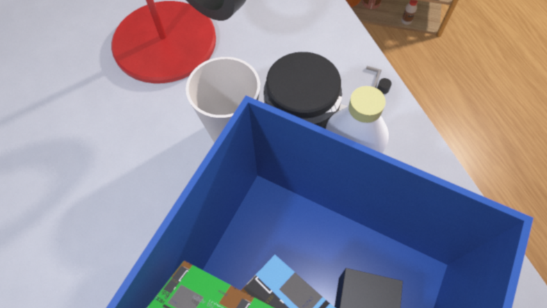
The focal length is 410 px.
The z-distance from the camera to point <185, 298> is 12.5 inches.
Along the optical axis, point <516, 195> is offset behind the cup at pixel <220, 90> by 34.1 inches.
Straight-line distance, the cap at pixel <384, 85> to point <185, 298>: 15.6 inches.
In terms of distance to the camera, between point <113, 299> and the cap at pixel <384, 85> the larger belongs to the cap at pixel <384, 85>.
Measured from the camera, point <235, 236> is 19.2 inches away.
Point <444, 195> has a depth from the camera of 13.6 inches.
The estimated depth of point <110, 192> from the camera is 20.5 inches.
